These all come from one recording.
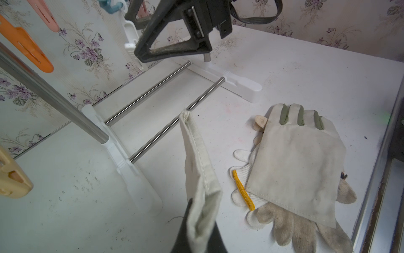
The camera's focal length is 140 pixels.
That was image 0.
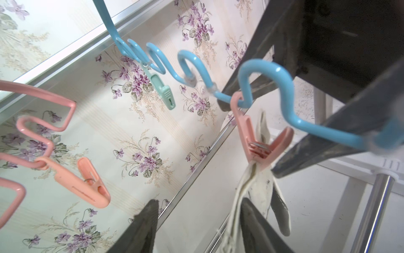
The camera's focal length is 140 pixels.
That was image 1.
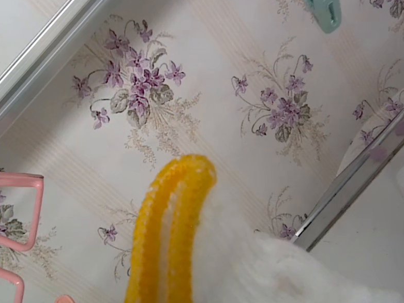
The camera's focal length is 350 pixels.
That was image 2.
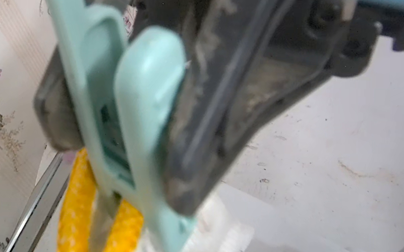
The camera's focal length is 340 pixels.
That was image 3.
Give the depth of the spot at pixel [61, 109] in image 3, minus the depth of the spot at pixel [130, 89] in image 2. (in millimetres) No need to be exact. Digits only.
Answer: -315
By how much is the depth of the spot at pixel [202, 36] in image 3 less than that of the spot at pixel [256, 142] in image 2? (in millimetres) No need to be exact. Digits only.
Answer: 406
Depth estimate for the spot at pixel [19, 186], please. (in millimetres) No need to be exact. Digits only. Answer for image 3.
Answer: 411
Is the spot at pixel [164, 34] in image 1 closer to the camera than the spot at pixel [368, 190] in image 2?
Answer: yes
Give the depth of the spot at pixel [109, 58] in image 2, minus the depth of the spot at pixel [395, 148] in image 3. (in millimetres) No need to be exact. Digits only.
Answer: -57
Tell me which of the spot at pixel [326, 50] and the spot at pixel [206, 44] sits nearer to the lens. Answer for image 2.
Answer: spot at pixel [206, 44]
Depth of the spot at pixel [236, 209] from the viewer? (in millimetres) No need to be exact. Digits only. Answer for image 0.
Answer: 274
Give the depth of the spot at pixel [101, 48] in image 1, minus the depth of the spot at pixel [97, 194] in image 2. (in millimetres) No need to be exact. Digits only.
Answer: -136
